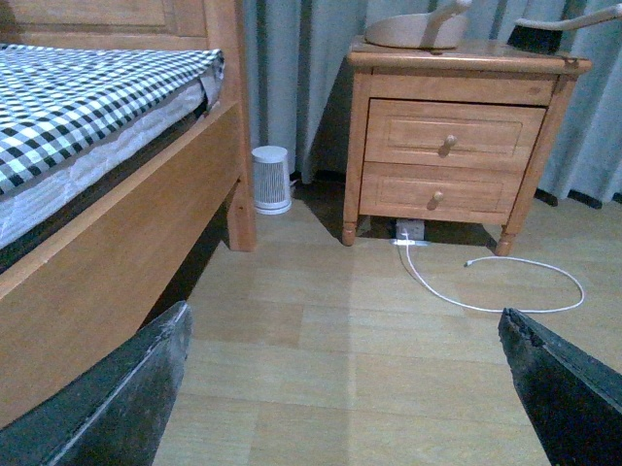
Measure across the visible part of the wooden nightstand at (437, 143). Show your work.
Actual span ≈ 44.4 cm
Edges: (349, 138), (549, 151)
Span in the image = √((549 − 349)² + (151 − 138)²) = 200 px
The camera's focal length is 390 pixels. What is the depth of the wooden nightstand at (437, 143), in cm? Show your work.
Distance = focal length × actual span / span in the image = 390 × 44.4 / 200 = 86.6 cm
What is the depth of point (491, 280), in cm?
93.8
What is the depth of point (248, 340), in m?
0.773
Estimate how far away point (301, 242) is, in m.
1.074
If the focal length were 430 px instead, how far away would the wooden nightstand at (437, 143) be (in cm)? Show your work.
Distance = focal length × actual span / span in the image = 430 × 44.4 / 200 = 95.5 cm
